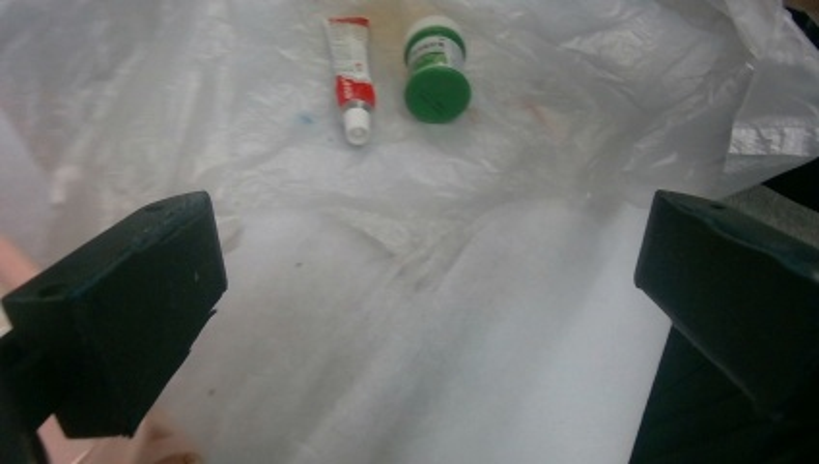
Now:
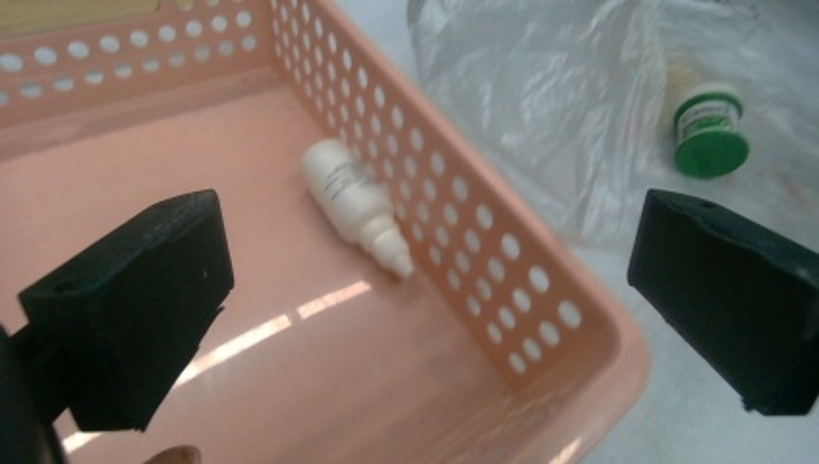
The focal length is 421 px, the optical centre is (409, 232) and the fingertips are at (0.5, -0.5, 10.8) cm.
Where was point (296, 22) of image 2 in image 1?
out of view
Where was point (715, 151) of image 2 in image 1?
[441, 91]
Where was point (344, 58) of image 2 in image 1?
out of view
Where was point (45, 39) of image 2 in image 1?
out of view
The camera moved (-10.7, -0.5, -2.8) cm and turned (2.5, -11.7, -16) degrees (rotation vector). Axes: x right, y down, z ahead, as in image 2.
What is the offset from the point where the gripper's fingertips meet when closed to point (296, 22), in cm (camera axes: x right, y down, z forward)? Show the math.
Same point in image 1: out of view, so can't triangulate
Depth ~ 23.2 cm
Right of the camera = (x - centre x) * depth / focal length = (296 - 409) * 23.2 / 421 = -6.2 cm
Down from the camera = (y - centre y) * depth / focal length = (22 - 232) * 23.2 / 421 = -11.6 cm
From the fingertips = (right, down, depth) - fingertips = (-6.2, -11.6, 23.2) - (0.5, -0.5, 10.8) = (-6.7, -11.1, 12.4) cm
Between the fingers? no
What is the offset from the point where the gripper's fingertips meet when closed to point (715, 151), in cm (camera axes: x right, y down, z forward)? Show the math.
Same point in image 1: (441, 91)
Lens distortion: small
With the camera's turn undone = (441, 91) rotated by (-2.5, 11.7, 16) degrees = (565, 132)
Disparity in x = 565 - 715 = -150 px
Pixels from centre = 565 - 409 = 156 px
Depth = (focal length * move right - pixels from centre * move ahead) / disparity = (421 * (-10.7) - 156 * (-2.8)) / (-150) = (-4504.7 - (-436.8)) / (-150) = -4067.9 / (-150) = 27.1 cm
Right of the camera ~ 19.9 cm
Down from the camera ~ -5.3 cm
From the fingertips = (right, down, depth) - fingertips = (19.9, -5.3, 27.1) - (0.5, -0.5, 10.8) = (19.4, -4.8, 16.3) cm
Between the fingers? no
